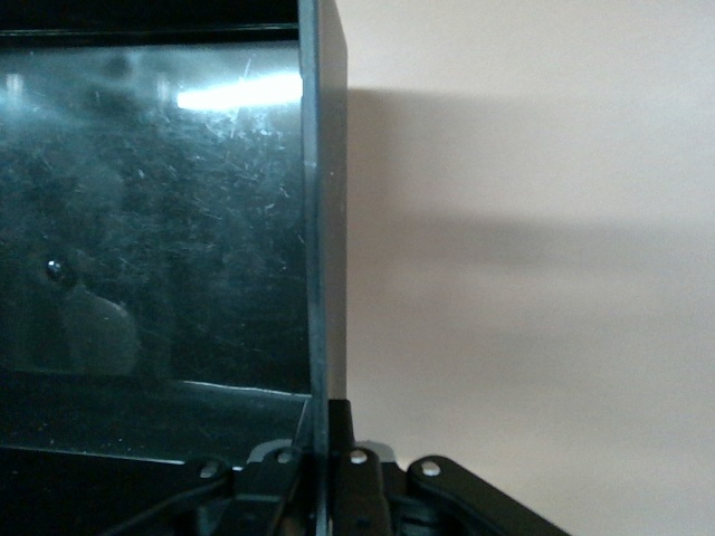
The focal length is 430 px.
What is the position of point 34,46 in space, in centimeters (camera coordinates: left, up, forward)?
(14.8, 10.1, 19.4)

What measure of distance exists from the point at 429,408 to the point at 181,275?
0.201 metres

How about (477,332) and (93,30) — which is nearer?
(93,30)

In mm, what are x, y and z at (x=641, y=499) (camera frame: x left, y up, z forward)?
(-212, -174, 323)

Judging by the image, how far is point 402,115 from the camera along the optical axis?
26.8 centimetres

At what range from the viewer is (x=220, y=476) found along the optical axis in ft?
0.357

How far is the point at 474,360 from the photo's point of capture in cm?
30.6

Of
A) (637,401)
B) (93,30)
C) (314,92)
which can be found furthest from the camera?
(637,401)

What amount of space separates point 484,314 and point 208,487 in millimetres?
229

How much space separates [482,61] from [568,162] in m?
0.081

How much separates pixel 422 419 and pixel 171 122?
0.840ft

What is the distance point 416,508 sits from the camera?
10.5 cm

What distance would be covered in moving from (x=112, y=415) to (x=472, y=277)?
0.228 m

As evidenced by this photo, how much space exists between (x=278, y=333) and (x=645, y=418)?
270mm

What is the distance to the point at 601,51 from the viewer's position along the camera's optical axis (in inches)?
9.79

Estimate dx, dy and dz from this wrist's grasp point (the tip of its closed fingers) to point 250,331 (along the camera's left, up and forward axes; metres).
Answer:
(0.045, 0.029, 0.056)

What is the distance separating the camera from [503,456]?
0.324 meters

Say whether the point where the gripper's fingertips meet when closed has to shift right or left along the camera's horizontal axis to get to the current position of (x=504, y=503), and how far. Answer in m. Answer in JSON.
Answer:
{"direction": "right", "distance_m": 0.044}

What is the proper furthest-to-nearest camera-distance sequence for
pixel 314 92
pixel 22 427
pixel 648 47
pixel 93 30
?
pixel 648 47, pixel 22 427, pixel 93 30, pixel 314 92

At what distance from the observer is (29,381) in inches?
9.32

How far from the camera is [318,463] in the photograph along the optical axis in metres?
0.126

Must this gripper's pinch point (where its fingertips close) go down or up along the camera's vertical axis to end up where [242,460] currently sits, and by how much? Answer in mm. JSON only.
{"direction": "down", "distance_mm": 34}

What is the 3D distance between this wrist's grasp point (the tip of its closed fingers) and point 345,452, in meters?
0.045

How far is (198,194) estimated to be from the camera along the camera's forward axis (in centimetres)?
20.6

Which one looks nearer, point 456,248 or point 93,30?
point 93,30

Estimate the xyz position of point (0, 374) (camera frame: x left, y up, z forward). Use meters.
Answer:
(0.200, -0.058, 0.239)

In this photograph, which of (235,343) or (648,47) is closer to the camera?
(235,343)
